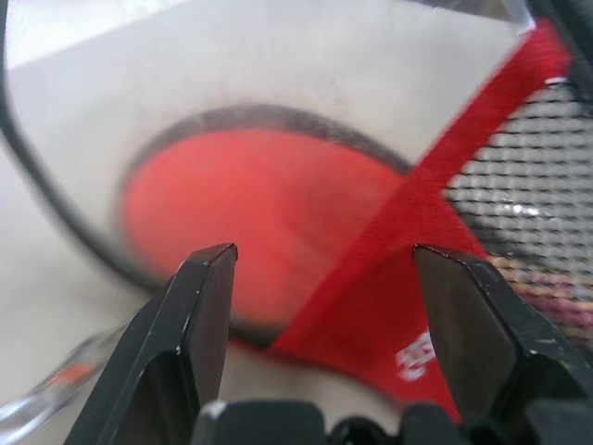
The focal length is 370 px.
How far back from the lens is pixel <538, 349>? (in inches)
2.3
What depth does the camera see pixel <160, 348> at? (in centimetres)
6.0
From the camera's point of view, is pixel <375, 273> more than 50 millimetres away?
yes
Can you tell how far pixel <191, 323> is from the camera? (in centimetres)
6.5
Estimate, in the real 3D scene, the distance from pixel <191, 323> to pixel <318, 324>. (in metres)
0.051
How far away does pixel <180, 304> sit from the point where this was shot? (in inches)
2.7
